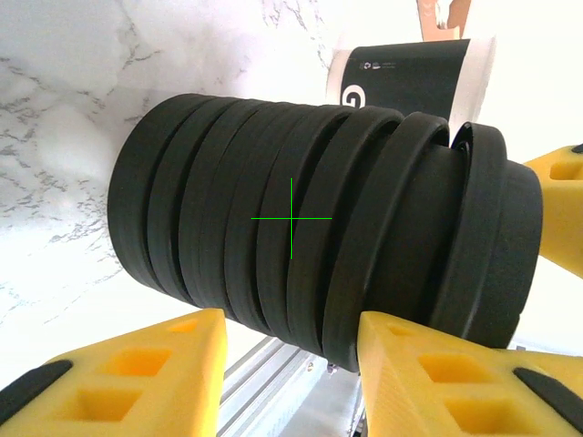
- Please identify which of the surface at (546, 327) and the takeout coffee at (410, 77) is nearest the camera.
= takeout coffee at (410, 77)
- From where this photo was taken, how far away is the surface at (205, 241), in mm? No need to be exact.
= 109
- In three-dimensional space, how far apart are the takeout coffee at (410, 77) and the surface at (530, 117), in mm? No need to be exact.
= 548
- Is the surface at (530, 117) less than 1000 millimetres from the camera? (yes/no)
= yes
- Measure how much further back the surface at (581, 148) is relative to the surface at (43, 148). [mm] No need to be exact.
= 27
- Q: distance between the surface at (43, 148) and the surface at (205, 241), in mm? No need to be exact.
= 53
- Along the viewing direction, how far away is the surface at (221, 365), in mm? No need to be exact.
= 90
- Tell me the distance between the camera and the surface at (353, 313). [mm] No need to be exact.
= 91
